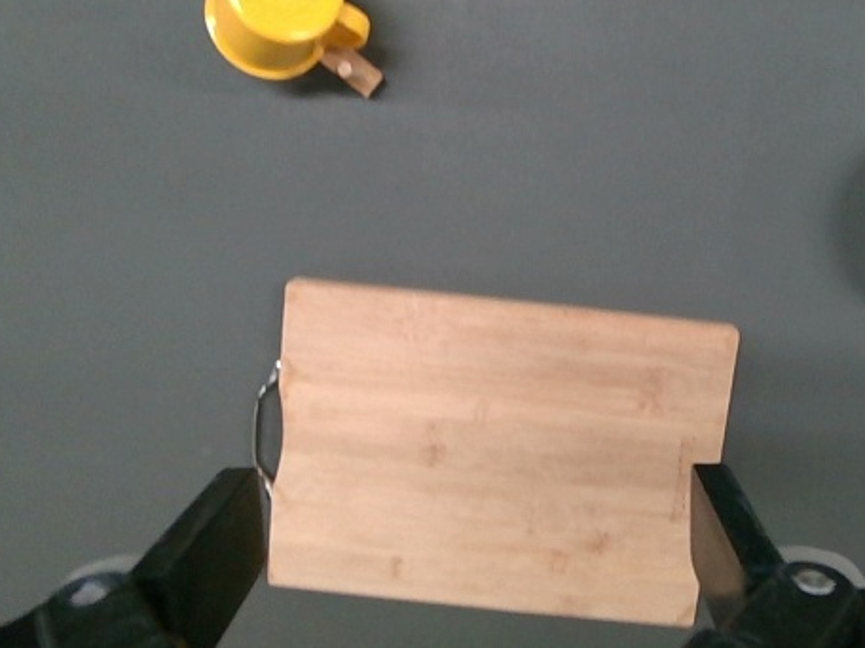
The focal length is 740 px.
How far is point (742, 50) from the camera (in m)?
0.52
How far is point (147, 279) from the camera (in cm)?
53.8
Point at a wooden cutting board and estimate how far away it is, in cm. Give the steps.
Position in the image: (492, 453)
Edges: (481, 607), (513, 302)
Size in pixels = √((513 − 481)² + (607 − 302)²) = 307 px
Actual size ≈ 24.0 cm
Distance = focal length × actual size / size in pixels = 740 × 24.0 / 307 = 57.9 cm
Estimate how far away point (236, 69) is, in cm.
52.0
